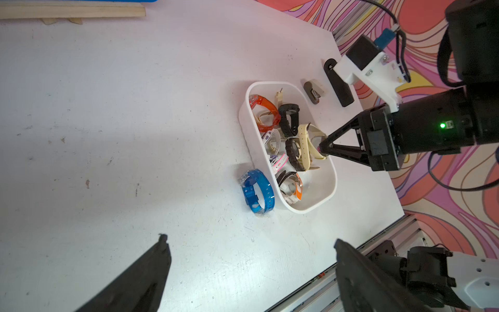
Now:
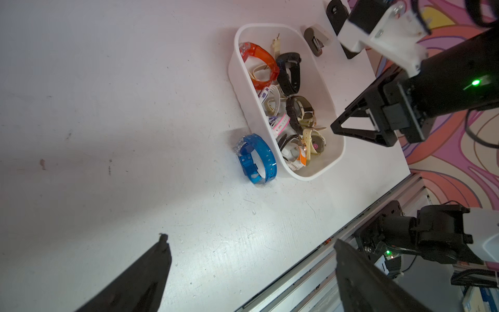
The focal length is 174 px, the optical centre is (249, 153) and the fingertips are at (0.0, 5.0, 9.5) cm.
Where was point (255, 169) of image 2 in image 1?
[256, 200]
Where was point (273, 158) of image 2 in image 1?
[271, 192]
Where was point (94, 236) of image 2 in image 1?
[117, 248]
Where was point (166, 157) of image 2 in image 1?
[182, 184]
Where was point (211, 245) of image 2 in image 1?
[212, 267]
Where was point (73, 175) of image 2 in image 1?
[108, 194]
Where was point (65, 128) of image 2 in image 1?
[107, 156]
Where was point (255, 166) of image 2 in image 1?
[256, 197]
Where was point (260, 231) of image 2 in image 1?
[257, 258]
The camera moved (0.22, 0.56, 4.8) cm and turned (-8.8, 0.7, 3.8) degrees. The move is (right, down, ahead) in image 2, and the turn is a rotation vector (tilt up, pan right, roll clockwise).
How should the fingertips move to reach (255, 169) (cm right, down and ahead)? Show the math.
Match in image 1: (256, 200)
Lens distortion: small
With the camera's turn undone = (256, 200) rotated by (8.8, -0.7, -3.8) degrees = (256, 172)
Parallax in y = 172 - 169 = 3 px, too small to triangulate
Depth by eye ≈ 27.4 cm
Right of the camera = (x - centre x) * depth / focal length = (255 - 249) * 27.4 / 174 = 0.9 cm
Down from the camera = (y - centre y) * depth / focal length = (169 - 153) * 27.4 / 174 = 2.5 cm
Offset = (right, down, depth) - fingertips = (0.9, 2.5, 27.4) - (0.0, 5.0, 9.5) = (0.9, -2.5, 17.9) cm
Between the fingers? no
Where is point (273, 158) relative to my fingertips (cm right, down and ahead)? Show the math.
Match in image 1: (271, 192)
Lens distortion: small
With the camera's turn undone = (271, 192) rotated by (8.8, -0.7, -3.8) degrees = (270, 163)
Parallax in y = 163 - 158 = 5 px, too small to triangulate
Depth by eye ≈ 24.2 cm
Right of the camera = (x - centre x) * depth / focal length = (273 - 249) * 24.2 / 174 = 3.3 cm
Down from the camera = (y - centre y) * depth / focal length = (158 - 153) * 24.2 / 174 = 0.7 cm
Offset = (right, down, depth) - fingertips = (3.3, 0.7, 24.2) - (0.0, 5.0, 9.5) = (3.3, -4.3, 14.7) cm
Between the fingers? no
